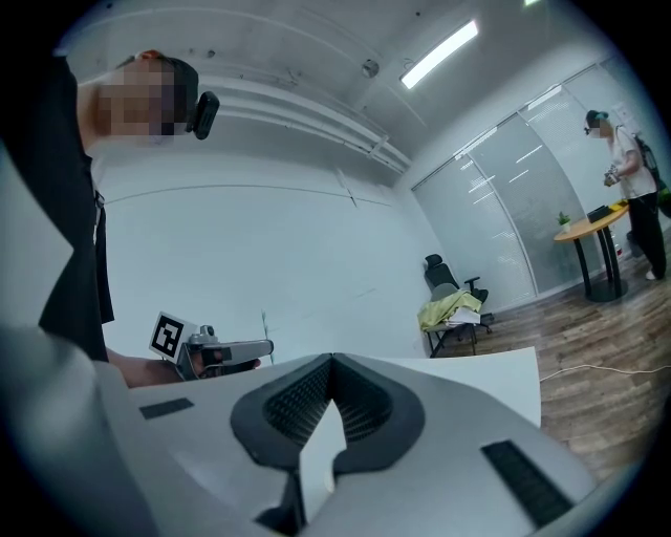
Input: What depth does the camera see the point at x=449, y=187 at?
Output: 1.81 m
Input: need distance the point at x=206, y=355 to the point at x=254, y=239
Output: 0.90 m
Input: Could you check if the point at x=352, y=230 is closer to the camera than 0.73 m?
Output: No
